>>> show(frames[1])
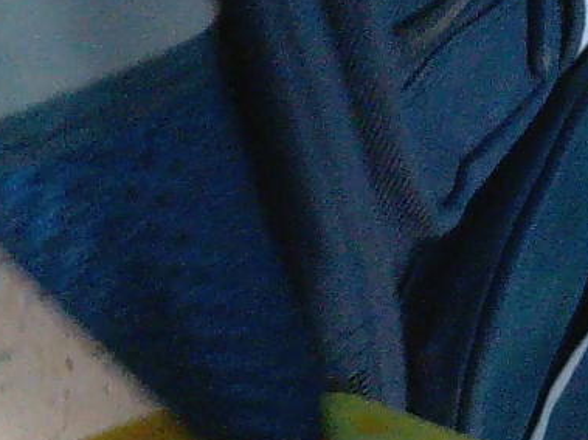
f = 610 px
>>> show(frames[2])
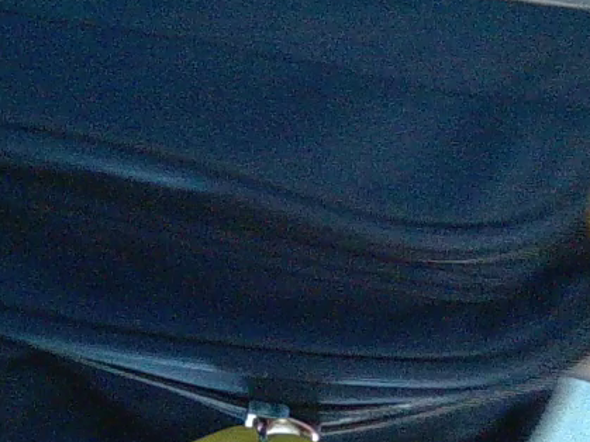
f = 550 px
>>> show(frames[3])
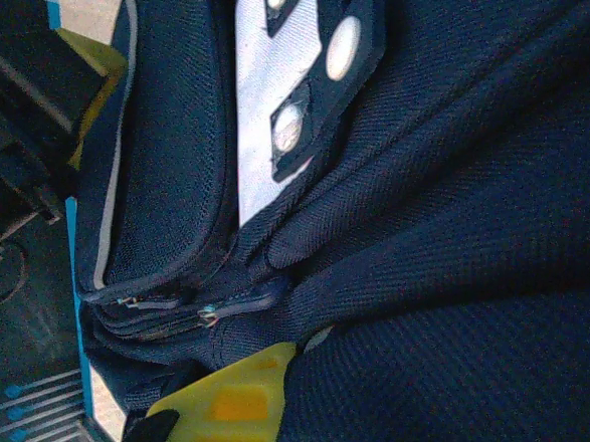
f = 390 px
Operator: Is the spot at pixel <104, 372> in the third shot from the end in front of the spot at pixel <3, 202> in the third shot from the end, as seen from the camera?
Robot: no
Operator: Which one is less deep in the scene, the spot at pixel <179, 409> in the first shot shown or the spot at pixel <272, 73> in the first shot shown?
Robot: the spot at pixel <179, 409> in the first shot shown
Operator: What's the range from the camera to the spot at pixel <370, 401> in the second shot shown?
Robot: ~0.101 m
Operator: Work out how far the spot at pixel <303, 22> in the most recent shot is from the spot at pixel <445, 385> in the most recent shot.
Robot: ~0.107 m
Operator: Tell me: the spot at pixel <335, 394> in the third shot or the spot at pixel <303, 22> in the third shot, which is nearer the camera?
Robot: the spot at pixel <335, 394> in the third shot
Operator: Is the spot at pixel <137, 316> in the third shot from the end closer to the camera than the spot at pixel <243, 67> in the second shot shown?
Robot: yes
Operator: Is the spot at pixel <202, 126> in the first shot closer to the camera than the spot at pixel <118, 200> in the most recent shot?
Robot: yes
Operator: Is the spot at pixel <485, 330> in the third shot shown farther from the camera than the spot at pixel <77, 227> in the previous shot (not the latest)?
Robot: no
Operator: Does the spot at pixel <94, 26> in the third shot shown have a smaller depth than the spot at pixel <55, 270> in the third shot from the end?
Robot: no
